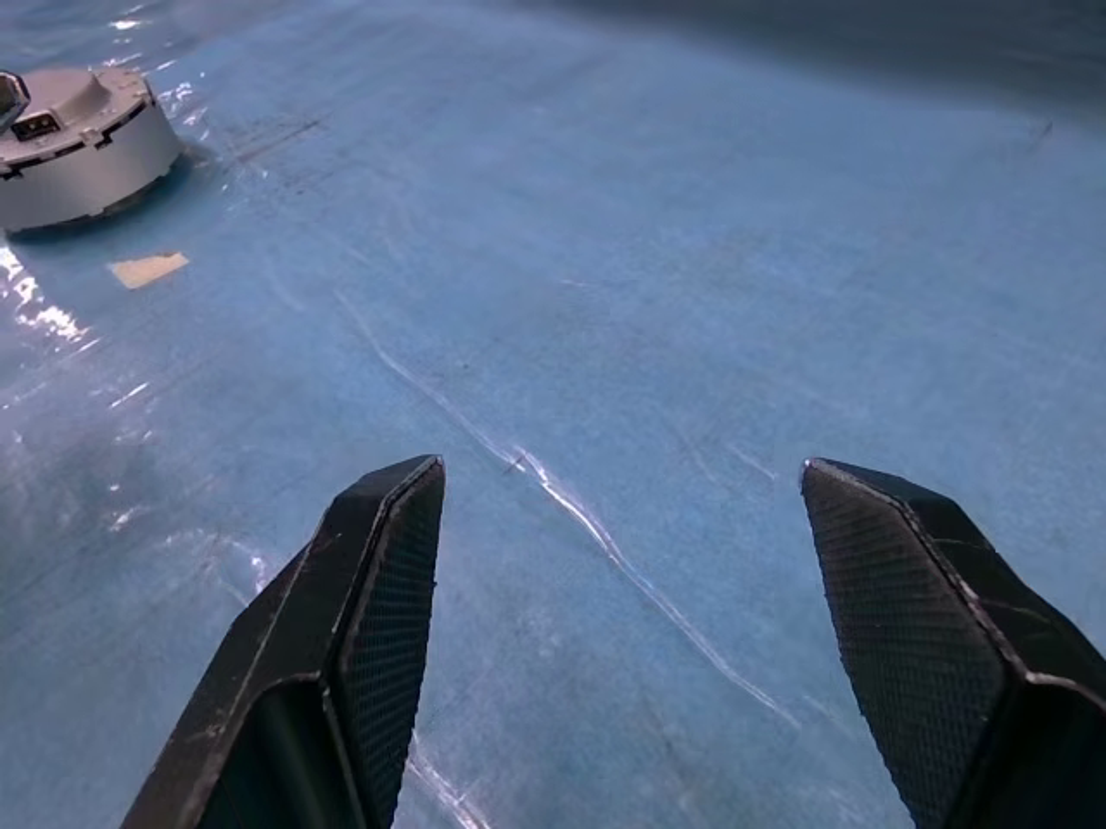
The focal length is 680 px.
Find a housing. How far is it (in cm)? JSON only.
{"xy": [78, 166], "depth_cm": 29.3}
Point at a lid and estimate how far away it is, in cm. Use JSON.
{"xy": [68, 102], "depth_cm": 29.3}
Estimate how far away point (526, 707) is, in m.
0.146
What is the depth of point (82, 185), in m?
0.298
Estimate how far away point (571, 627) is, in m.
0.156
